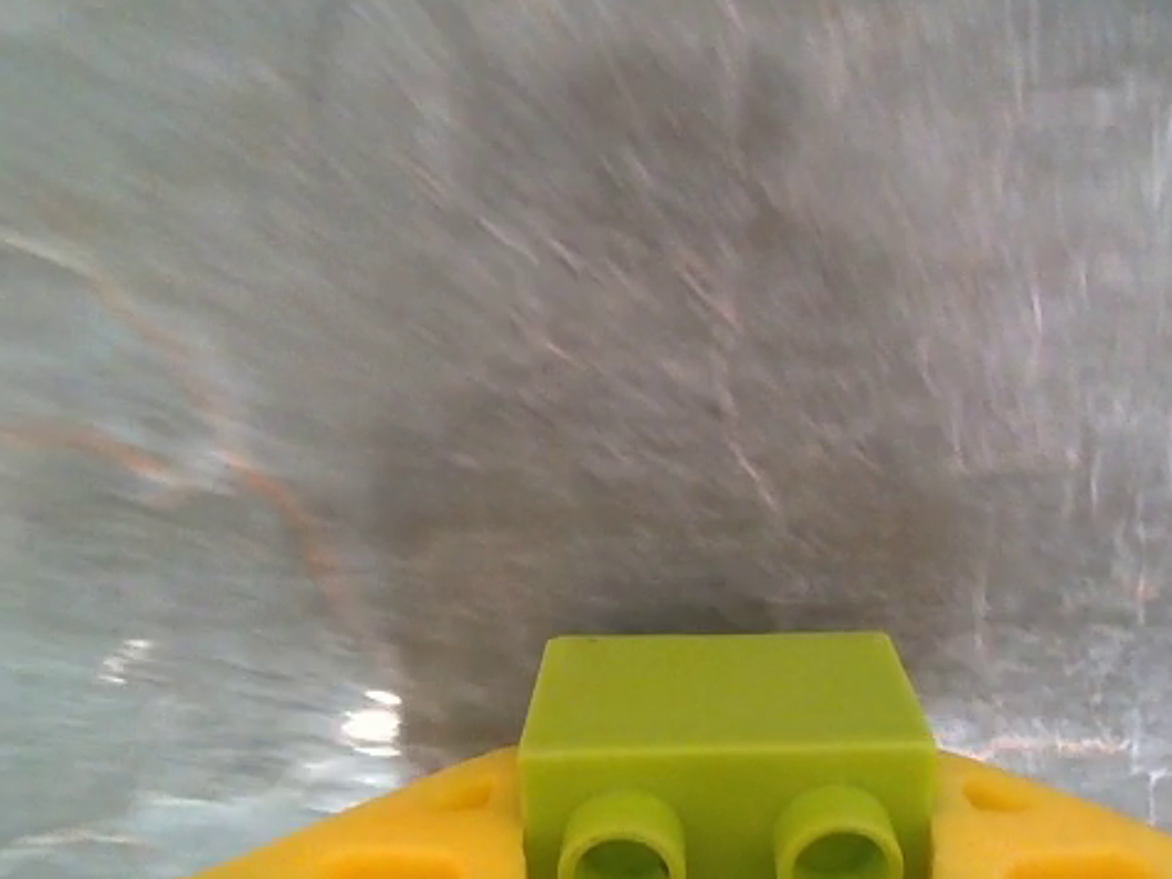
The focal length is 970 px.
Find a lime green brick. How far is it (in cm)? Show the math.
Position in the image: (729, 788)
Edge pixels: (524, 834), (928, 834)
Size in pixels = 928 - 524 = 404 px
Real size: about 3.2 cm
Distance from the camera = focal length * real size / size in pixels = 970 * 3.2 / 404 = 7.7 cm
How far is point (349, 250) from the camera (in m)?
0.09
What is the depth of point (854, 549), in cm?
9.9
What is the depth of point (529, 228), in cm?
8.8
